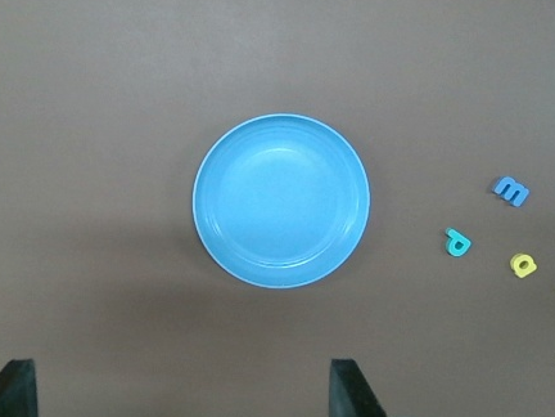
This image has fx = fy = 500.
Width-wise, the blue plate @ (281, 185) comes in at 0.196 m.
